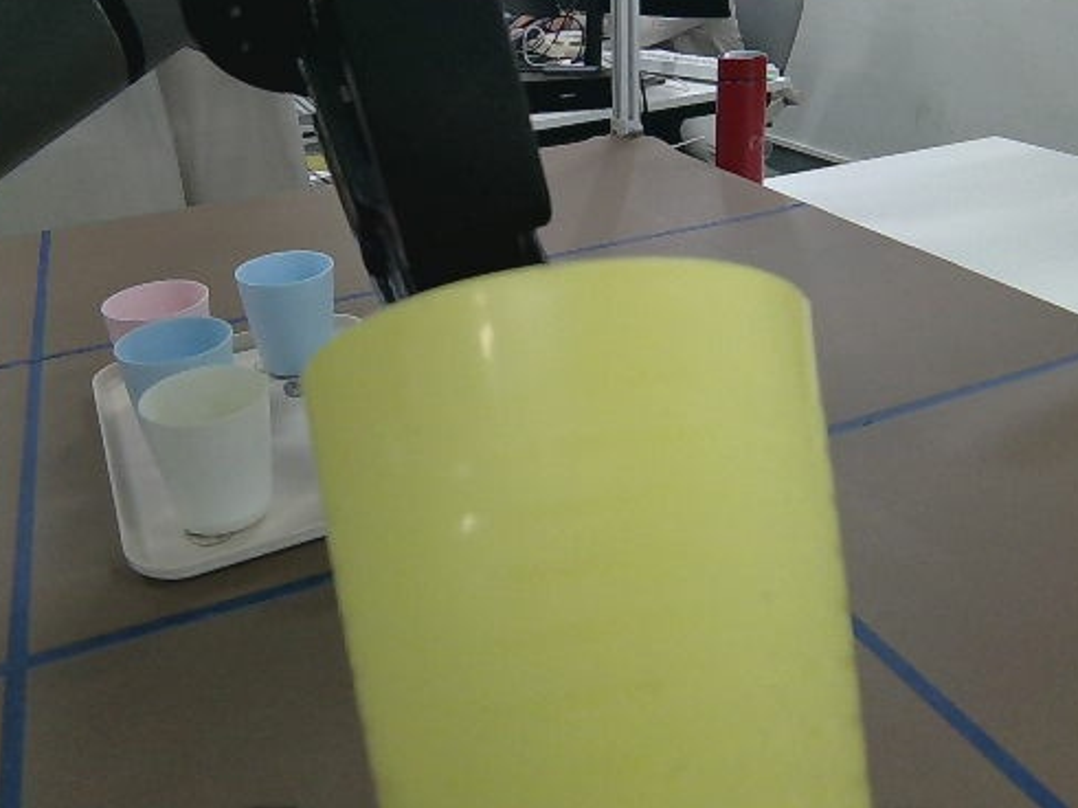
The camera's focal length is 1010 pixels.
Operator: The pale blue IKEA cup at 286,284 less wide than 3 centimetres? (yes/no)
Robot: No
